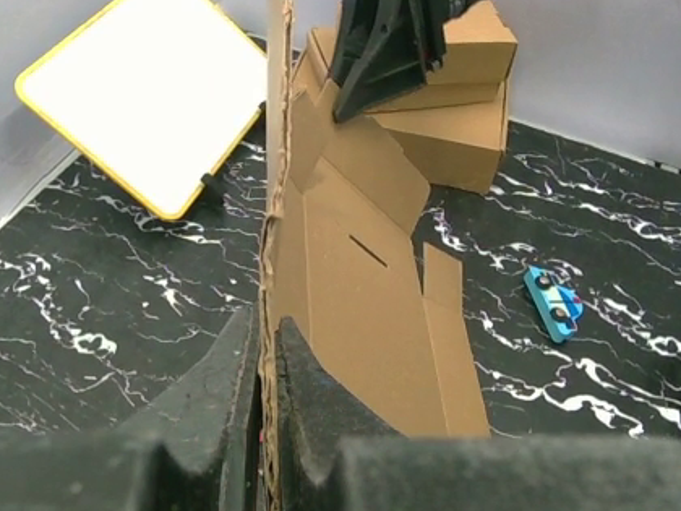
[request] Is the white board located at (153, 86) on the right-hand or left-hand side of the box located at (453, 143) in this picture?
[reply] left
[request] Is the white board located at (153, 86) too broad to fit between fingers with a 10 cm opening?
[reply] Yes.
